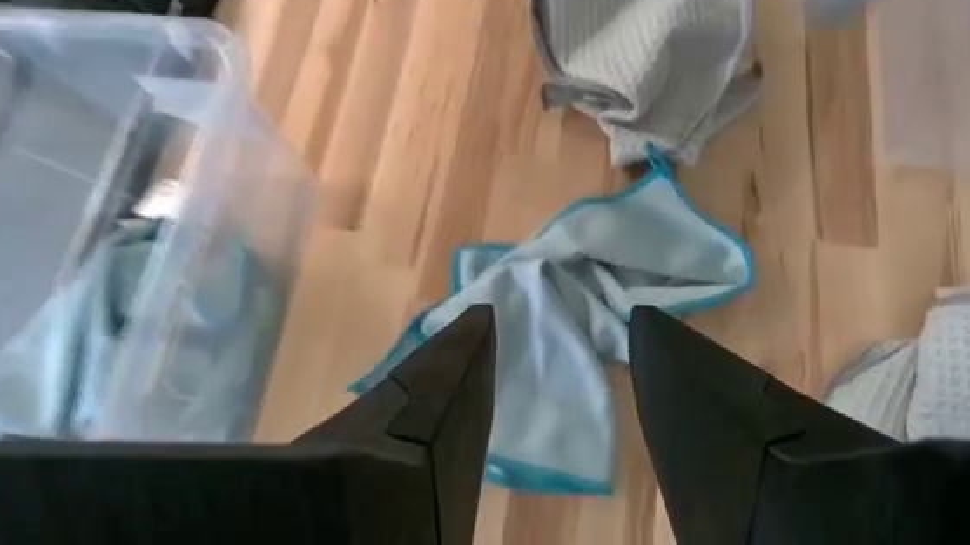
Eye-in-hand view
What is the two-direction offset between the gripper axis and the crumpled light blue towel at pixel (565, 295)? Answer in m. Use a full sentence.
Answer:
In the gripper's own frame, pointing the fingers straight at the crumpled light blue towel at pixel (565, 295) calls for a shift of 0.02 meters to the right and 0.10 meters down.
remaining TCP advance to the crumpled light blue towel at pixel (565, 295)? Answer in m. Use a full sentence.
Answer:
Depth-wise, along the approach, the crumpled light blue towel at pixel (565, 295) lies in front of the fingers by 0.21 meters.
